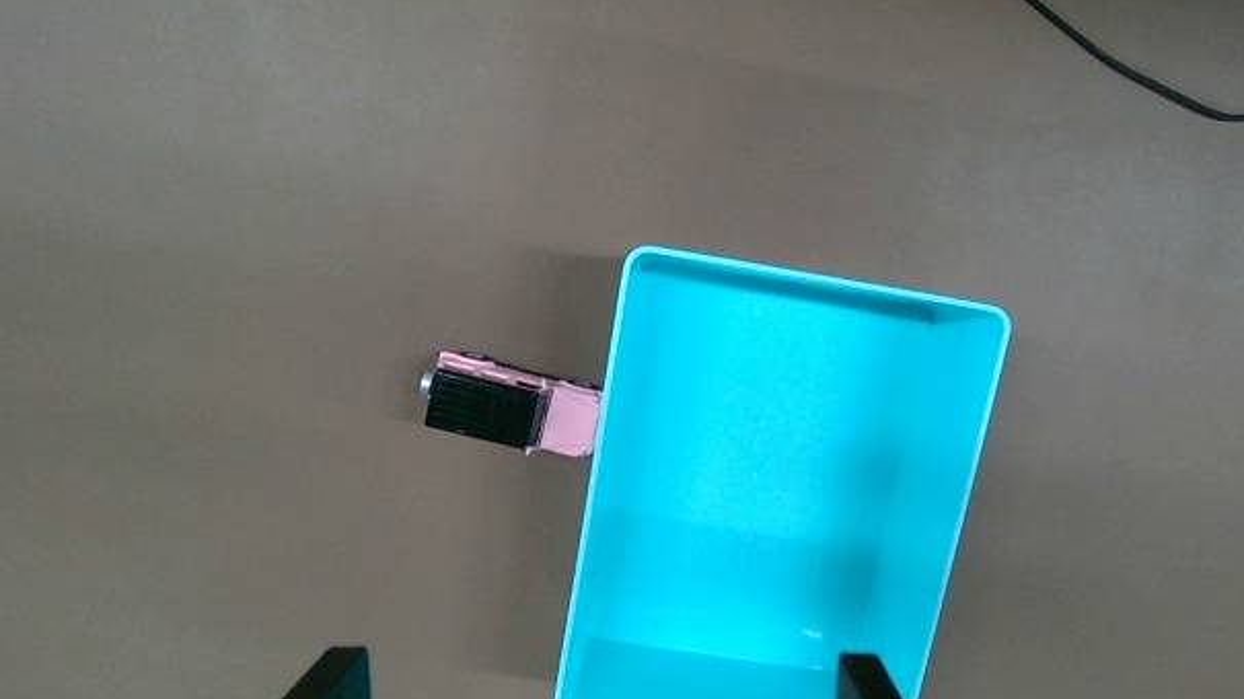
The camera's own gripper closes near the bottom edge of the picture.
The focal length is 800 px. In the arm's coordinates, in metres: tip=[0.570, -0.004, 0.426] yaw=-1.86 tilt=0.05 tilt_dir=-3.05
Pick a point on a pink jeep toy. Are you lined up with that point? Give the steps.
Pink jeep toy: at (490, 399)
Where the gripper would land: (631, 367)
Error right in the picture ~ -0.094 m
Error up in the picture ~ -0.012 m
Picture right, in the arm's axes = (cos(yaw), sin(yaw)) = (cos(-1.86), sin(-1.86)) = (-0.285, -0.958)
Picture up, in the arm's axes = (-sin(yaw), cos(yaw)) = (0.958, -0.285)
Move = error right * picture right + error up * picture up = -0.094 * (-0.285, -0.958) + (-0.012) * (0.958, -0.285) = (0.015, 0.093) m
Goal = tip + move = (0.570, -0.004) + (0.015, 0.093) = (0.585, 0.089) m
Distance to move = sqrt(0.015**2 + 0.093**2) = 0.094 m
Lined up (within 0.02 m)? 0.094 >= 0.02, so no
